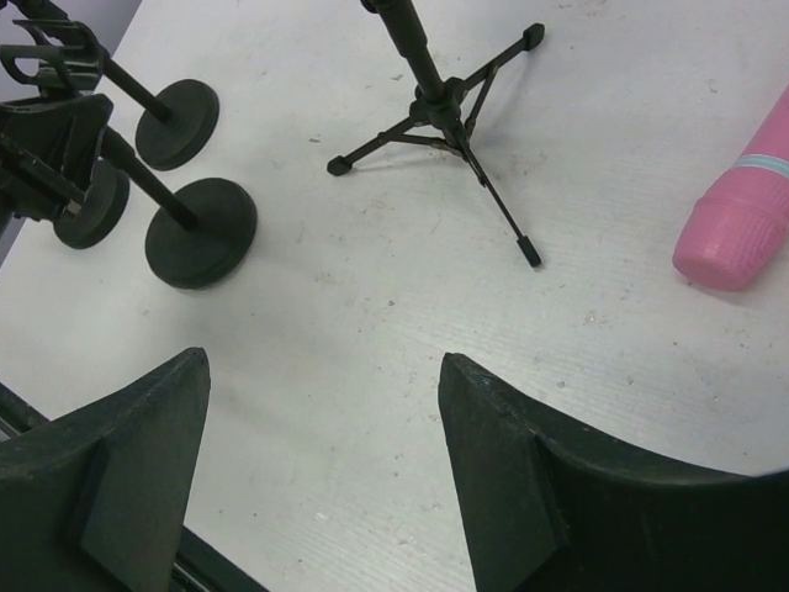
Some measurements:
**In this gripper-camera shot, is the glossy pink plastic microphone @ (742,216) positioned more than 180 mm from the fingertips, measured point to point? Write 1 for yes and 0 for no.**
1

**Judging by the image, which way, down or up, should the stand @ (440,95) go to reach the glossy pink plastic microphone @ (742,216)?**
down

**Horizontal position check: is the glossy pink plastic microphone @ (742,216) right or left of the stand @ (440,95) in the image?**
right

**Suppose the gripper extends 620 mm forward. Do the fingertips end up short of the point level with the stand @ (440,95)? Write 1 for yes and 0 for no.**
0

